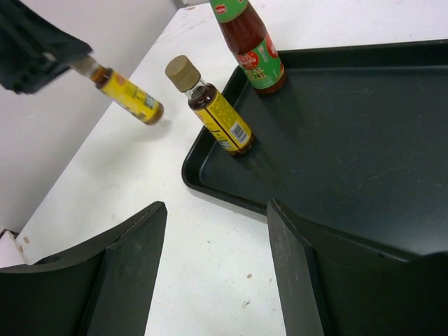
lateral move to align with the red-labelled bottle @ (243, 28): Right by 2.8 centimeters
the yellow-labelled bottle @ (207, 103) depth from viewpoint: 30.4 centimeters
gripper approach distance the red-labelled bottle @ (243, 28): 25.6 centimeters
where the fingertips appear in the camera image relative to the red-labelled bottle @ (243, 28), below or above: Below
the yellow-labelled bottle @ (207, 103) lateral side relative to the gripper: Left
